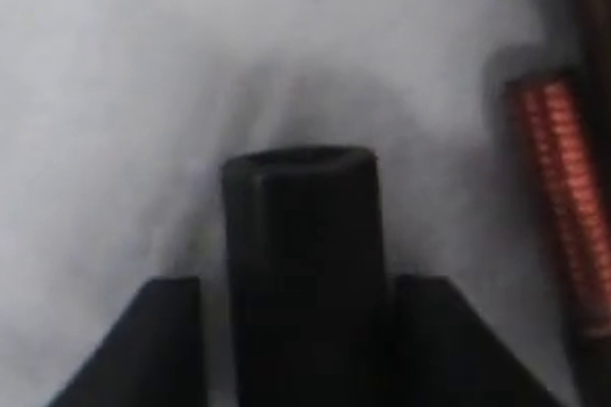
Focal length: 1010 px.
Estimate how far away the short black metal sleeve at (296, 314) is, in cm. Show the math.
True size ≈ 1.7 cm
Edge pixels: (234, 319), (387, 308)
Apparent size = √((387 − 234)² + (319 − 308)²) = 153 px
Depth = focal length × true size / apparent size = 1010 × 1.7 / 153 = 11.2 cm
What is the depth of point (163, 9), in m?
0.122
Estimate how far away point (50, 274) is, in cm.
12.5
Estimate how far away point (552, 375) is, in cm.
12.6
